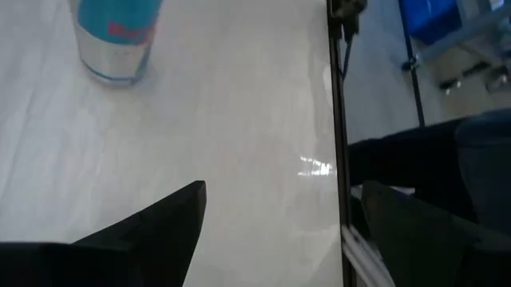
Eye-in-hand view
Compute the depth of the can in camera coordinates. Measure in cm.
~15.3cm.
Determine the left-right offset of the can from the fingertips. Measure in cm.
9.6cm to the left.
